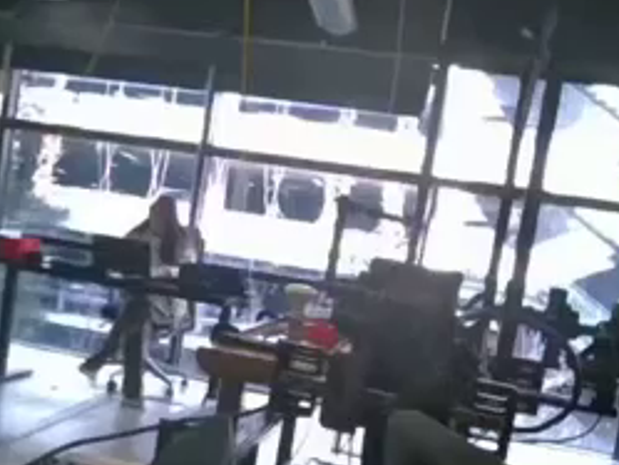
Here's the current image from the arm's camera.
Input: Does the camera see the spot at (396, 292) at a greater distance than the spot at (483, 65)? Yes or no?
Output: no
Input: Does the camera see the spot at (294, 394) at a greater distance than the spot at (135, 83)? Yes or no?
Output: no
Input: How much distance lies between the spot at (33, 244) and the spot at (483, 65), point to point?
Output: ~2.63 m
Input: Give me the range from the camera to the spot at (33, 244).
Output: ~4.30 m
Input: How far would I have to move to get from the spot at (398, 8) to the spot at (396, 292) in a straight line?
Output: ~4.21 m
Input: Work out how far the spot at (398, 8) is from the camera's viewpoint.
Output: ~4.64 m
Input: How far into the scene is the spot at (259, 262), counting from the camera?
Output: ~4.52 m
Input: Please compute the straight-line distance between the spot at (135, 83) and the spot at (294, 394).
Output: ~4.42 m
